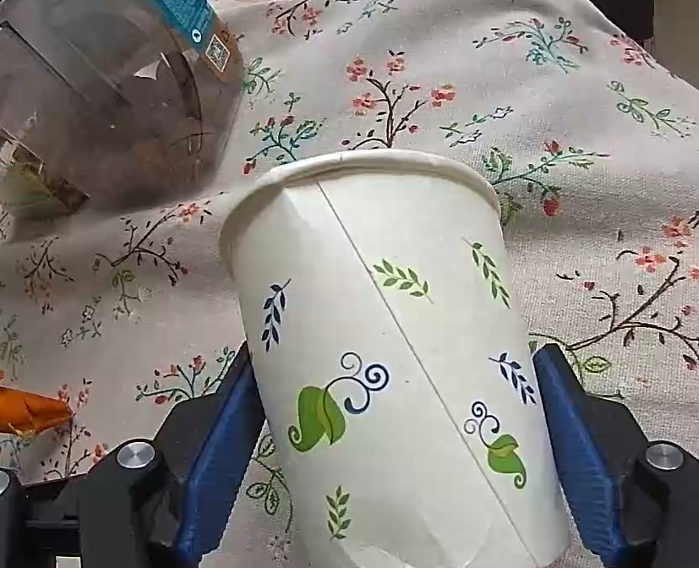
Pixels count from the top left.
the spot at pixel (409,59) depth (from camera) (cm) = 22
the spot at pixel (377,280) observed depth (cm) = 9
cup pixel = (405,374)
